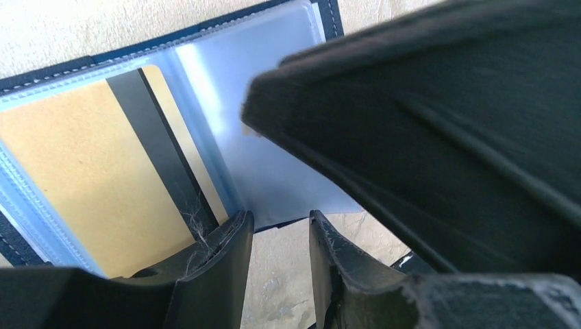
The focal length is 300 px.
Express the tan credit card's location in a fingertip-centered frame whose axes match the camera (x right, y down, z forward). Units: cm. (-6.9, -3.5, -3.5)
